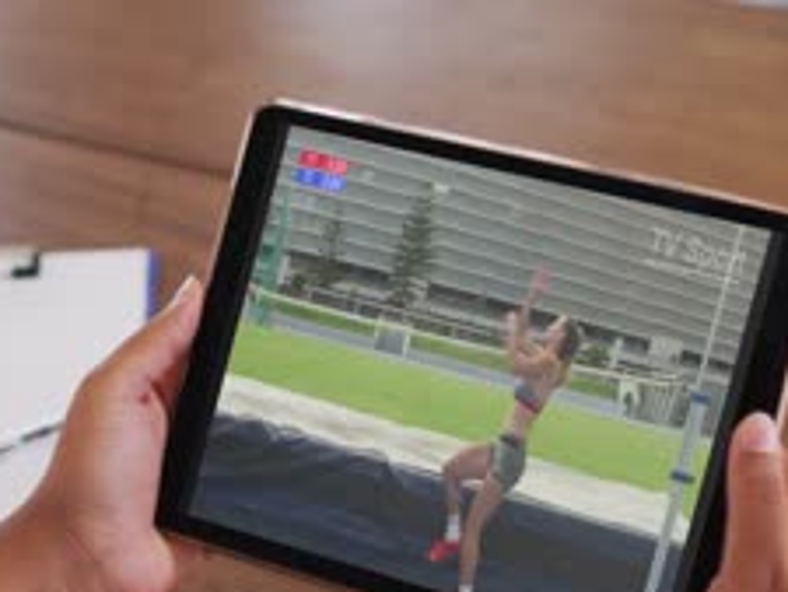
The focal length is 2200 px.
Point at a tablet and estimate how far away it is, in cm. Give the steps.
Pixel: (481, 380)
Opposite edges: (201, 338), (782, 415)
Apparent span = sqrt((782 - 201)^2 + (415 - 338)^2) = 586 px
Real span: about 24.8 cm
Depth = focal length * real span / apparent span = 2200 * 24.8 / 586 = 93.1 cm
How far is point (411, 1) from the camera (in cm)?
123.8
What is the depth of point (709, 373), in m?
0.90
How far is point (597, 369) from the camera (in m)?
0.92
